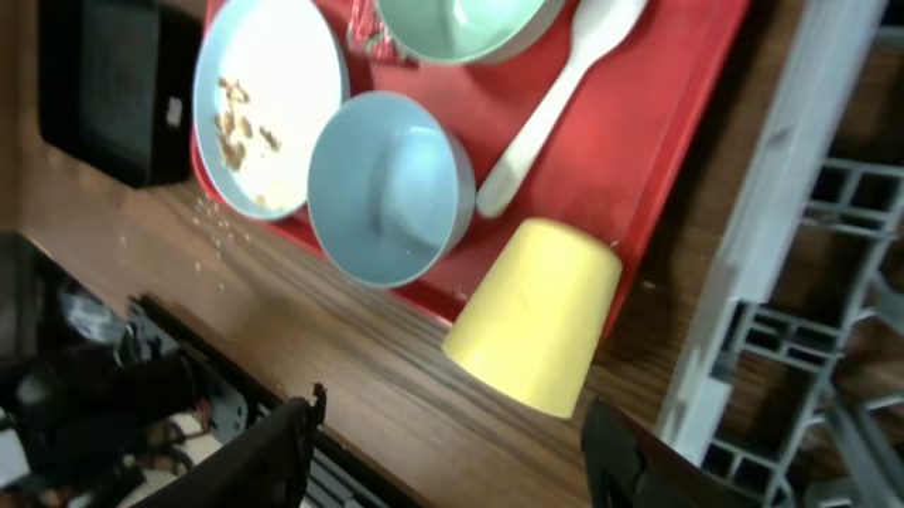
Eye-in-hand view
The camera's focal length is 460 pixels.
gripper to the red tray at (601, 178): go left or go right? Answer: right
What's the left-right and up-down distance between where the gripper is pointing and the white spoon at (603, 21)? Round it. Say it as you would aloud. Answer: right by eight centimetres / up by eight centimetres
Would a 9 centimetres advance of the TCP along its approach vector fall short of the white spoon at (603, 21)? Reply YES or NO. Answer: YES
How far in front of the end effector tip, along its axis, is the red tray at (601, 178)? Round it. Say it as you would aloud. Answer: eighteen centimetres
